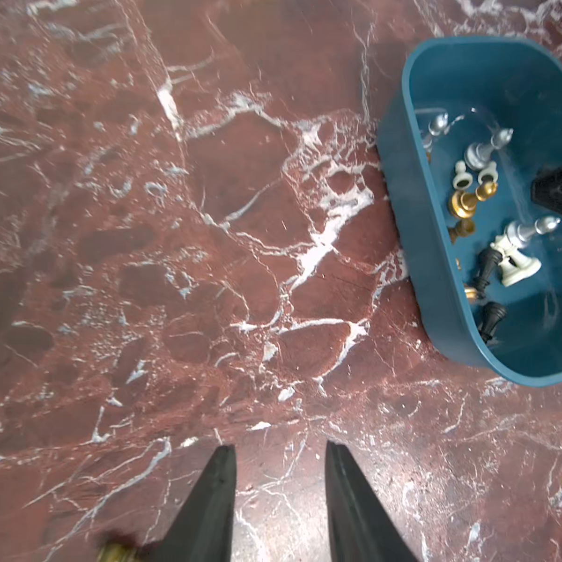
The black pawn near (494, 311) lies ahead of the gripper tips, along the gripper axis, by 164 millimetres.
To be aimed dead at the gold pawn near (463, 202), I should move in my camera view up.
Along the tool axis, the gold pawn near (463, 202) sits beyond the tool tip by 216 millimetres.
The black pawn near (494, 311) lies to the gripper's right.
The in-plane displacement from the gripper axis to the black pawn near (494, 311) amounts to 182 millimetres right and 55 millimetres down.
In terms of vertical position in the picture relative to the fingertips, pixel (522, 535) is further down.
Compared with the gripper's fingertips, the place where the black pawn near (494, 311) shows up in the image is higher.
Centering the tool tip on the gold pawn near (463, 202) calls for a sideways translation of 163 millimetres right.
